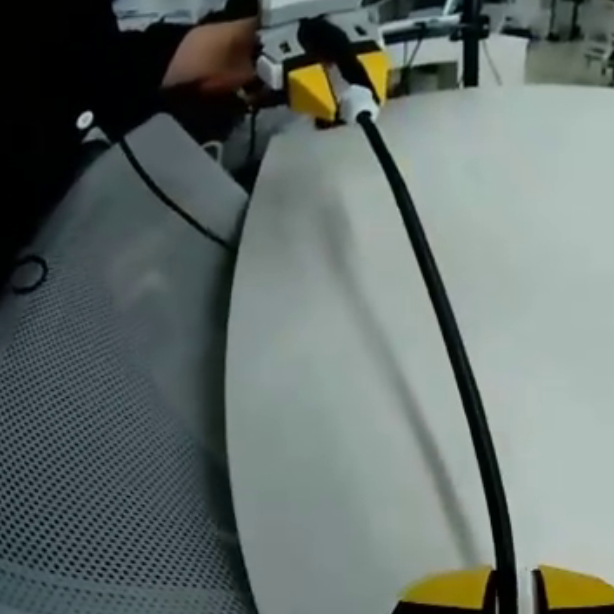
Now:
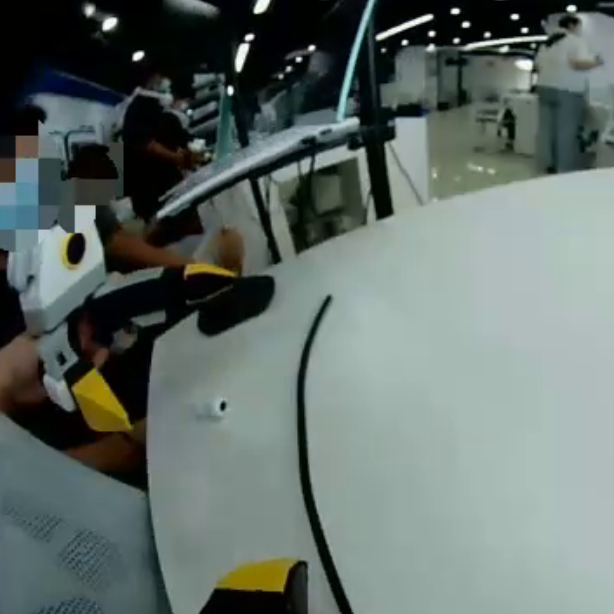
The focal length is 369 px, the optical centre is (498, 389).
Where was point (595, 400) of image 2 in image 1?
[566, 168]
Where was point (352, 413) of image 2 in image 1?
[411, 154]
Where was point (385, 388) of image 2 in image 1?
[436, 147]
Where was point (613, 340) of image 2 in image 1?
[595, 153]
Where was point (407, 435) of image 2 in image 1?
[441, 162]
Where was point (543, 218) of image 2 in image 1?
[585, 103]
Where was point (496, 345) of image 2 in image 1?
[514, 141]
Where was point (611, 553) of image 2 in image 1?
[540, 217]
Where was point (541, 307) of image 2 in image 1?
[554, 133]
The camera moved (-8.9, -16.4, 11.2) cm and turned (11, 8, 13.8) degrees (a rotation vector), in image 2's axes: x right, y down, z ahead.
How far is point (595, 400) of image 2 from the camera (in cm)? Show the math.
Match in image 1: (566, 168)
Lens distortion: too large to triangulate
Depth ~ 23.6 cm
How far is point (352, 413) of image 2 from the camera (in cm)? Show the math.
Match in image 1: (411, 154)
Lens distortion: too large to triangulate
Depth ~ 22.8 cm
